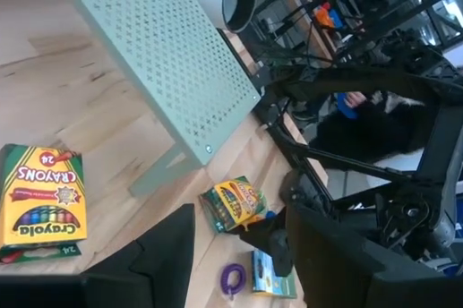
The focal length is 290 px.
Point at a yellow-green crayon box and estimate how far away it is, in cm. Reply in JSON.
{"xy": [41, 220], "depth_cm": 27.0}
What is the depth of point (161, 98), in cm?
29.2
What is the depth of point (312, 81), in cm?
62.7
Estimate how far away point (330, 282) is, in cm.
7.5
